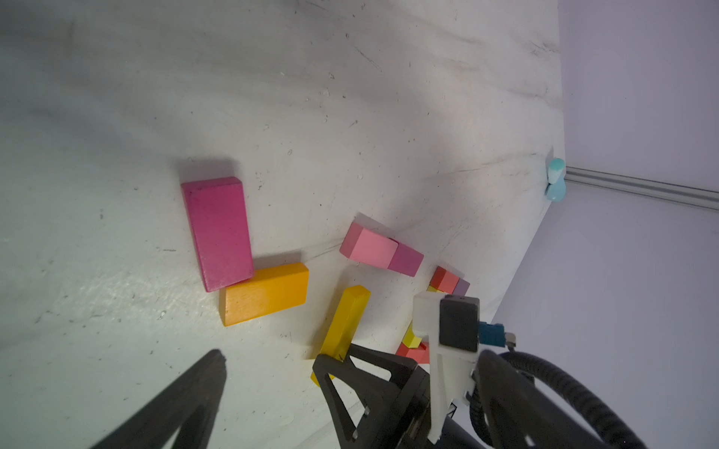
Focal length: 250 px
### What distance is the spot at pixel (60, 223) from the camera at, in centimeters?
~11.3 cm

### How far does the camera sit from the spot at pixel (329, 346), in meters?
~0.238 m

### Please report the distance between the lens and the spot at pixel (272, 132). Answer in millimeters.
~159 mm

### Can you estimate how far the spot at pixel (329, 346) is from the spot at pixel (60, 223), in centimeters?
~19.9 cm

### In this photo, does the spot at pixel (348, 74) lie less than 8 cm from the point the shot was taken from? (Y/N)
N

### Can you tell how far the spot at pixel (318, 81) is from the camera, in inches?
~6.6 in

